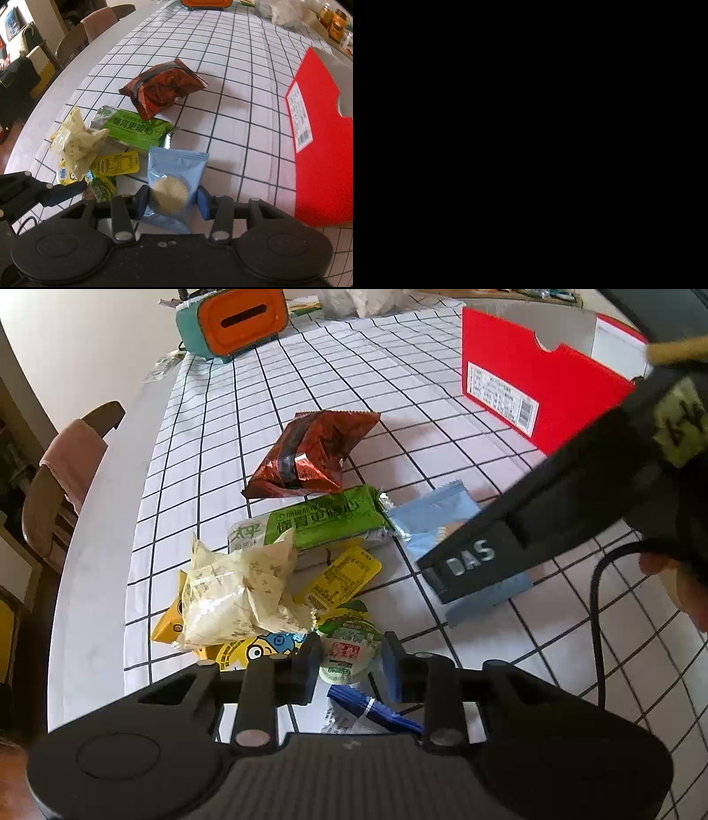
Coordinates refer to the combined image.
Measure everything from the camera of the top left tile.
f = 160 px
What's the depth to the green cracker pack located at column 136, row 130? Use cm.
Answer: 18.7 centimeters.
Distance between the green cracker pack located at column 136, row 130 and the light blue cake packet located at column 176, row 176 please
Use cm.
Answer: 8.2 centimeters.
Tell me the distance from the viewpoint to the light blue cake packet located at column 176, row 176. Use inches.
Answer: 5.3 inches.
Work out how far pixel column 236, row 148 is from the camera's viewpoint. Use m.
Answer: 0.190 meters.
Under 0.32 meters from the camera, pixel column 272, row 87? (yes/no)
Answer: Yes.
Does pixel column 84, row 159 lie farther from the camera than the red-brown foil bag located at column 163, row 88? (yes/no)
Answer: No.
